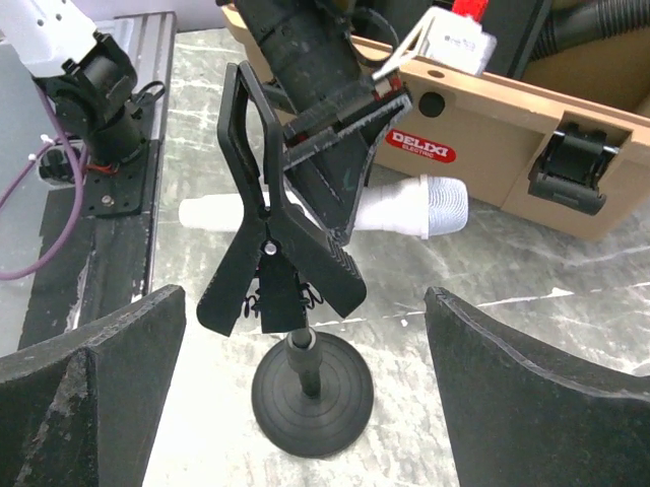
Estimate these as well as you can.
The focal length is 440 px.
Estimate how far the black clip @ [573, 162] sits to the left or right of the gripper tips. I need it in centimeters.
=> 21.2 centimeters right.
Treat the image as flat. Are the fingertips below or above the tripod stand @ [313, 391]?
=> Above.
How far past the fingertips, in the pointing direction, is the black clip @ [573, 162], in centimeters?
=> ~19.9 centimeters.
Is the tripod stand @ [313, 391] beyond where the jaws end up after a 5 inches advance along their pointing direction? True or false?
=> False.
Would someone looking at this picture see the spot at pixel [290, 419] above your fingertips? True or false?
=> False.
